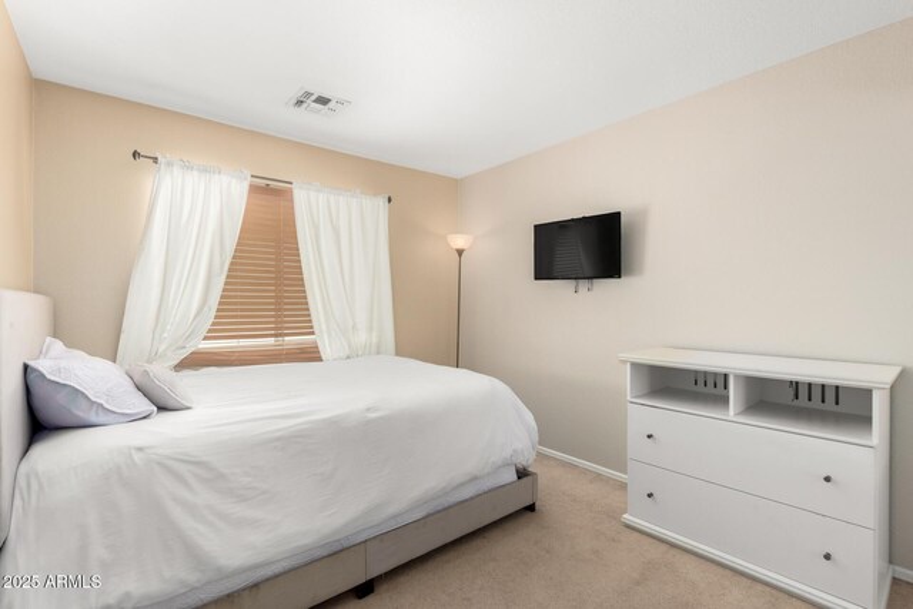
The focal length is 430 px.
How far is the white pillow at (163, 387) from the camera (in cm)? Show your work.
Opposite edges: (126, 369), (191, 407)
Physical span ≈ 32.8 cm
Span in pixels = sqrt((191 - 126)^2 + (407 - 369)^2) = 75 px
Depth = focal length * physical span / span in pixels = 430 * 32.8 / 75 = 188.1 cm
